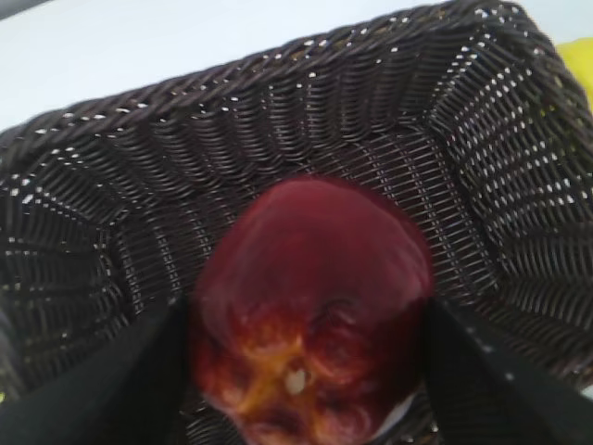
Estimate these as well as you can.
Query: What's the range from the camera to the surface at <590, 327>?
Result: 21.7cm
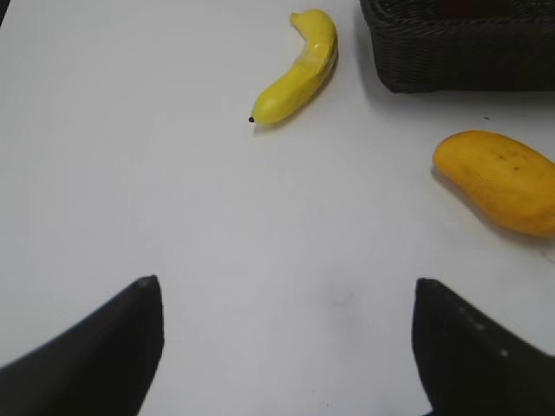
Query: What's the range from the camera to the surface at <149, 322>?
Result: 10.9cm
